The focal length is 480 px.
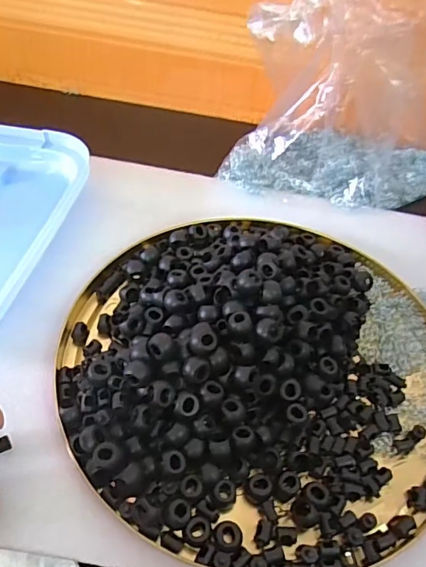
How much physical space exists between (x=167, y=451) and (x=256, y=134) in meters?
0.340

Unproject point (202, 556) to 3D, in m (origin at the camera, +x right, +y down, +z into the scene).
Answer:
(-0.006, 0.160, 0.264)

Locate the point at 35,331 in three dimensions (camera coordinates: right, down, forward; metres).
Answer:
(-0.137, 0.038, 0.365)

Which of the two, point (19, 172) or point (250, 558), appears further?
point (19, 172)

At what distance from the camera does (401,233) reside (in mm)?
478

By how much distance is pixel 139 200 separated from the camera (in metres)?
0.473

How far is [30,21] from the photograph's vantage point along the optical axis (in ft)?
1.819

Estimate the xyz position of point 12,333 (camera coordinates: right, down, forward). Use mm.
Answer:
(-152, 39, 359)

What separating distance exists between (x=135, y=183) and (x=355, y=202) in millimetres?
218

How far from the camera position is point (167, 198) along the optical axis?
1.577 ft

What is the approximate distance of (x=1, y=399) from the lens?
12.91 inches

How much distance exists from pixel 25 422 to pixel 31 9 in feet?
1.479

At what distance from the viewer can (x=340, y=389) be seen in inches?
13.58

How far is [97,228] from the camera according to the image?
0.448 m

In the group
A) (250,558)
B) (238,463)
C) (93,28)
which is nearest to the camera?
(250,558)

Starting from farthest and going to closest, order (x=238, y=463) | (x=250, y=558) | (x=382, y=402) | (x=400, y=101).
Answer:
(x=400, y=101), (x=382, y=402), (x=238, y=463), (x=250, y=558)

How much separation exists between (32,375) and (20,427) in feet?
0.139

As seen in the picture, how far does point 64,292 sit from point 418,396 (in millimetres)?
292

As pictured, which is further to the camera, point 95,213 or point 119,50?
point 119,50

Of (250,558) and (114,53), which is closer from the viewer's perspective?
(250,558)

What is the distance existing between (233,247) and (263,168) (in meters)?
0.136

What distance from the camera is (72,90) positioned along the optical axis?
0.602m

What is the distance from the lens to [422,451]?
0.323 meters
